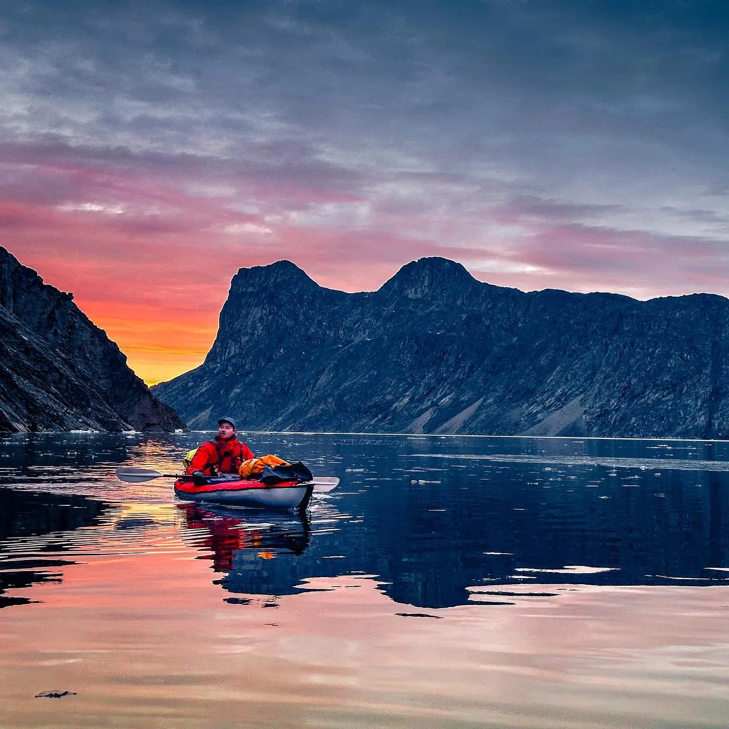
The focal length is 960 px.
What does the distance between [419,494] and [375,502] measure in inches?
217

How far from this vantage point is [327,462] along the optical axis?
7894cm

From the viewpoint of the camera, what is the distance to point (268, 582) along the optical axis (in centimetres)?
1692

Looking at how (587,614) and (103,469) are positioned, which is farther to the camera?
(103,469)

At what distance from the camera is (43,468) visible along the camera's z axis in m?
56.1

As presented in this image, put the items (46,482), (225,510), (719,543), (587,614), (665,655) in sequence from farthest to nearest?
1. (46,482)
2. (225,510)
3. (719,543)
4. (587,614)
5. (665,655)

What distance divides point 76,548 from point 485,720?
15.1 m

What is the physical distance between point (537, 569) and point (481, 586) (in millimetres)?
3078

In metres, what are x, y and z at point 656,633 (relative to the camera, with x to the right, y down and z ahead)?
(3.87, 3.56, 12.73)

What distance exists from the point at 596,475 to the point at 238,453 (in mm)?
36036

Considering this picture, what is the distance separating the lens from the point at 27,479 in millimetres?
46125

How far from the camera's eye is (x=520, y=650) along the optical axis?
454 inches

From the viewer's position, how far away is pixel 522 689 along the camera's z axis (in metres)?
9.57

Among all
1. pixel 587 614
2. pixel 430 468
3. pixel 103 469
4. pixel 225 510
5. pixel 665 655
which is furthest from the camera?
pixel 430 468

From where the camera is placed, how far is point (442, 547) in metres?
22.9

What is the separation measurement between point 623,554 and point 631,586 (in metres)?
5.34

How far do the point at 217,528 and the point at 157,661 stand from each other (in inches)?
663

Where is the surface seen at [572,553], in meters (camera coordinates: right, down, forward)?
(4.85, 4.40, 22.41)

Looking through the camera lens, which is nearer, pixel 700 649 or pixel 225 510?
pixel 700 649

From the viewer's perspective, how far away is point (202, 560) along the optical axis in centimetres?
2002

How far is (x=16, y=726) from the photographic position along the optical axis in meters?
8.20

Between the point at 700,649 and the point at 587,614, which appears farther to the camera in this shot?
the point at 587,614

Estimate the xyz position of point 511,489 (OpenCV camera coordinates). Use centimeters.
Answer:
(720, 616, 4728)
